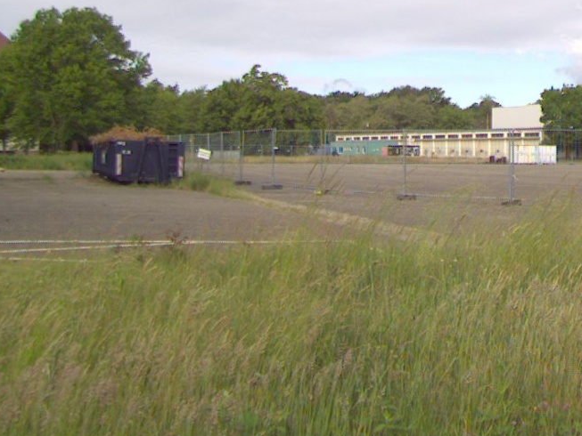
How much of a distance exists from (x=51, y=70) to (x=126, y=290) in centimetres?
7378

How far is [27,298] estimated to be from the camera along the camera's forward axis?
6.60 metres

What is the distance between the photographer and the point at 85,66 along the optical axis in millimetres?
77285

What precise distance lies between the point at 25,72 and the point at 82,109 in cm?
520

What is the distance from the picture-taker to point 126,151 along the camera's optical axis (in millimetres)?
32676

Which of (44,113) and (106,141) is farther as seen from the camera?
(44,113)

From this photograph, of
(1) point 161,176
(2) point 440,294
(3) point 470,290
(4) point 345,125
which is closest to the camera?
(3) point 470,290

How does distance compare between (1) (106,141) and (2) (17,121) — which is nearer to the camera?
(1) (106,141)

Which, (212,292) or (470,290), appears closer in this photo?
(470,290)

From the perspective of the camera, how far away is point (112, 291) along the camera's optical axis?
6478 millimetres

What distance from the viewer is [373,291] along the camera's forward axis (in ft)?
20.4

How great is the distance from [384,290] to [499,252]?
53.7 inches

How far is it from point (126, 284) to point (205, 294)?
1.92 feet

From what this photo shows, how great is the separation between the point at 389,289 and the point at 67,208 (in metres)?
13.3

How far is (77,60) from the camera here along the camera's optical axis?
7944cm

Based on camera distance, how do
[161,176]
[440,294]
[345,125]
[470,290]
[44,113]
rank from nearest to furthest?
[470,290]
[440,294]
[345,125]
[161,176]
[44,113]

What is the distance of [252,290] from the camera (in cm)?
700

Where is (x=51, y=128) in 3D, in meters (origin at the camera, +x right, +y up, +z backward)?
(-19.29, 7.27, -76.88)

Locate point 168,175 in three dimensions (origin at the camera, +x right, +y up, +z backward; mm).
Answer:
(-4137, 1464, -31982)

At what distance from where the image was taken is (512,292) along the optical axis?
604cm

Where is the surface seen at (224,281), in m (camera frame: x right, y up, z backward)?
(-0.46, -0.44, -6.77)

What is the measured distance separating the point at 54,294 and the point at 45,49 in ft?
253

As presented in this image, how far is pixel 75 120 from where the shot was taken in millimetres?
78002
